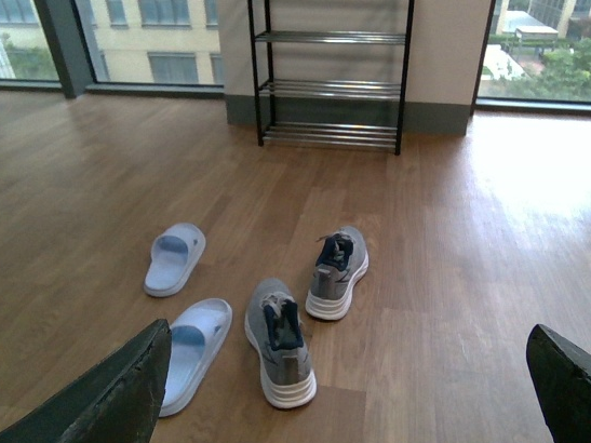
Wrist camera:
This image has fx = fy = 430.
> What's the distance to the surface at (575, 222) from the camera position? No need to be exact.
The distance from the camera to the surface at (575, 222) is 44in.
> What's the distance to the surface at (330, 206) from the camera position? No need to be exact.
The distance from the camera to the surface at (330, 206) is 48in.
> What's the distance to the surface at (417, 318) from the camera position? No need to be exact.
The distance from the camera to the surface at (417, 318) is 32in.
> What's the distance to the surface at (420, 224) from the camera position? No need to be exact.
The distance from the camera to the surface at (420, 224) is 44in.
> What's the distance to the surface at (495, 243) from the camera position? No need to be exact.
The distance from the camera to the surface at (495, 243) is 41in.
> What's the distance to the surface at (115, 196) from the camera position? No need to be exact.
The distance from the camera to the surface at (115, 196) is 51in.
